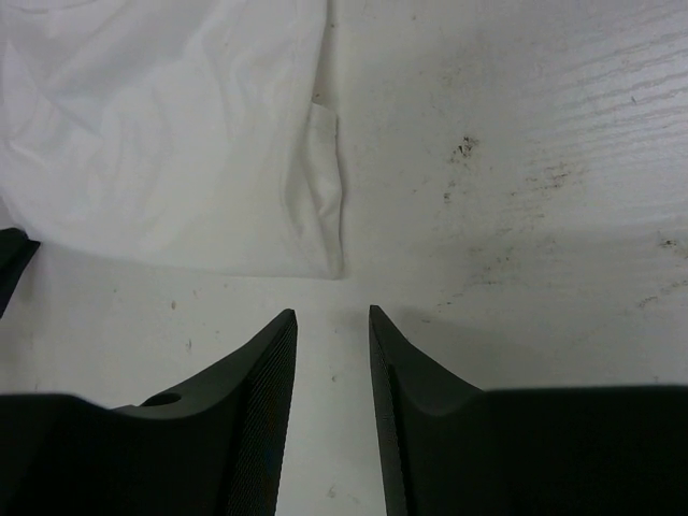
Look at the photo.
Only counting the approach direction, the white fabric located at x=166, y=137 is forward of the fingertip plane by 13.2 centimeters.
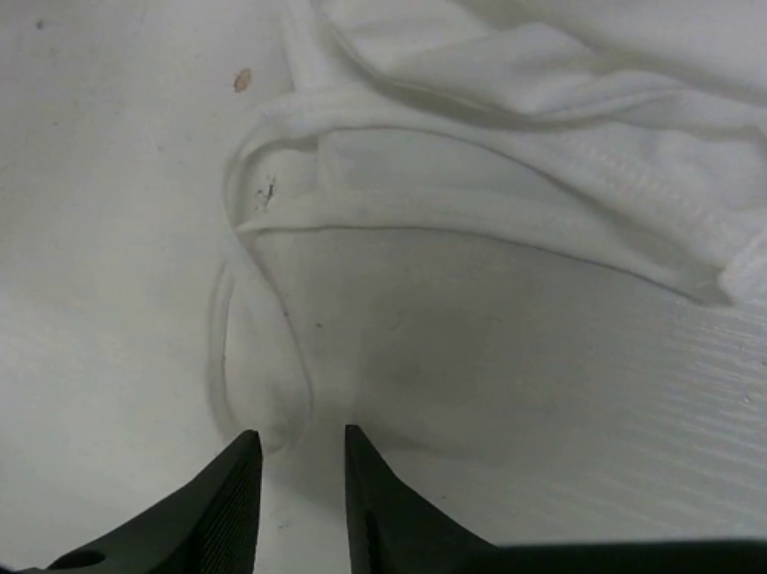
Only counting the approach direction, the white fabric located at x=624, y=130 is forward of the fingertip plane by 2.2 centimeters.
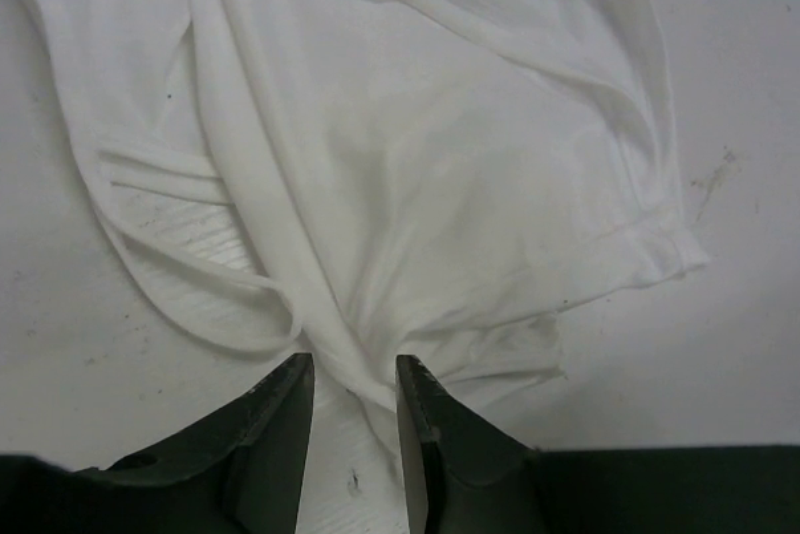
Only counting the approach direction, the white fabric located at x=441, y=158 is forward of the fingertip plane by 11.5 centimeters.
